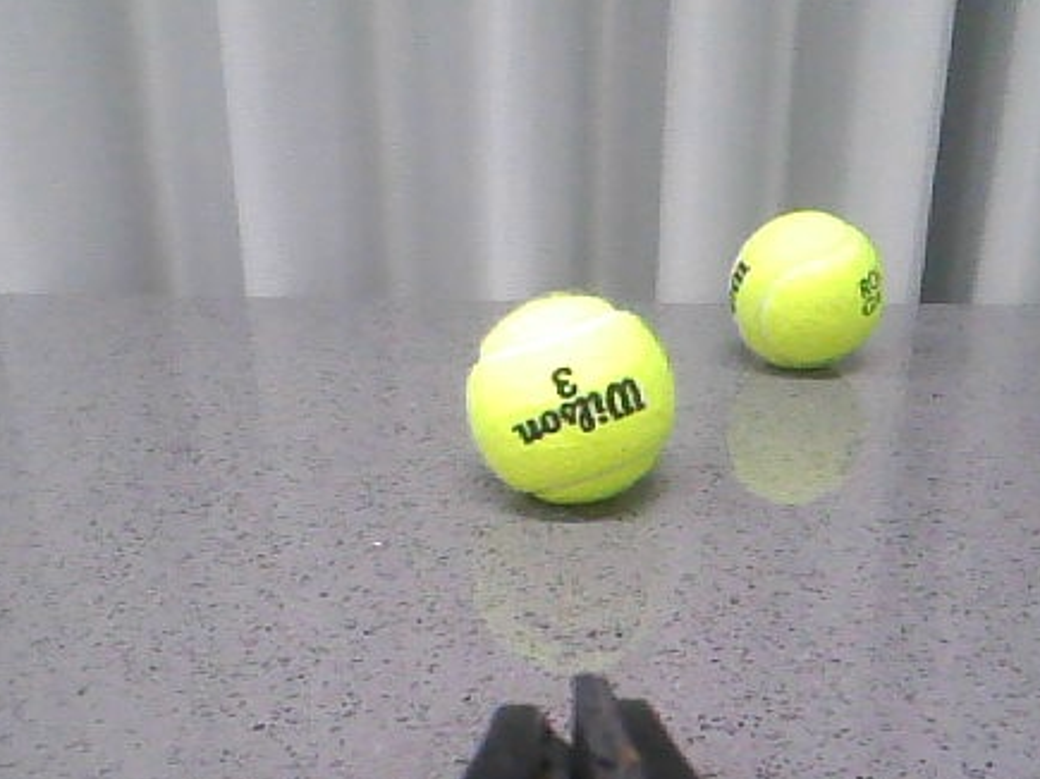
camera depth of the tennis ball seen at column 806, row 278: 46.4 centimeters.
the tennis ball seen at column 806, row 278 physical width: 6.0 centimeters.
